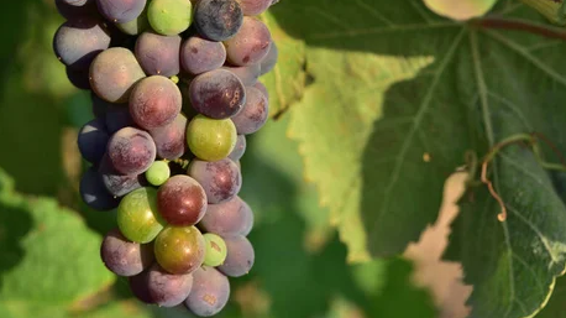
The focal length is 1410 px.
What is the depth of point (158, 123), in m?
0.35
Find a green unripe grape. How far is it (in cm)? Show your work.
Position in the image: (140, 215)
Opposite edges: (140, 188), (140, 241)
Size in pixels = 241 − 188 = 53 px
True size ≈ 1.3 cm
Distance from the camera = focal length × true size / size in pixels = 1410 × 1.3 / 53 = 34.6 cm
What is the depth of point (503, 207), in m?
0.43
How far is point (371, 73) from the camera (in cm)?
47.1
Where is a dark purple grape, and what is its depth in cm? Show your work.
Position in the image: (80, 41)
Opposite edges: (57, 56), (104, 26)
Size in pixels = √((104 − 57)² + (56 − 26)²) = 56 px
True size ≈ 1.4 cm
Distance from the camera = focal length × true size / size in pixels = 1410 × 1.4 / 56 = 35.2 cm
